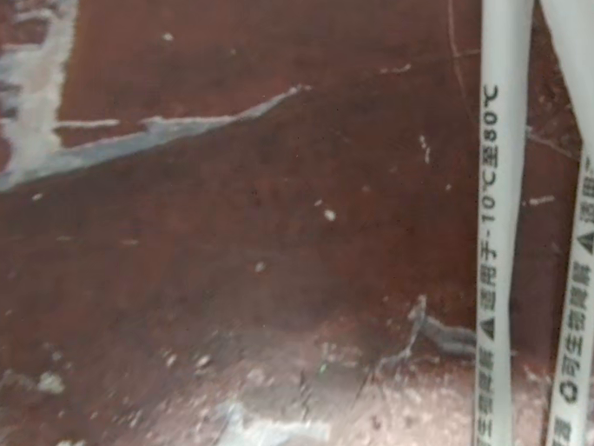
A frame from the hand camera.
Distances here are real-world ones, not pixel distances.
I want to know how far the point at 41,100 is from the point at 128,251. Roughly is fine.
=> 3 centimetres
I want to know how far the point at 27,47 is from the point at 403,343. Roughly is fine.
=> 9 centimetres
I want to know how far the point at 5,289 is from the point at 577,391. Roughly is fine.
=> 11 centimetres
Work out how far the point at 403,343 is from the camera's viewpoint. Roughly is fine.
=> 12 centimetres.
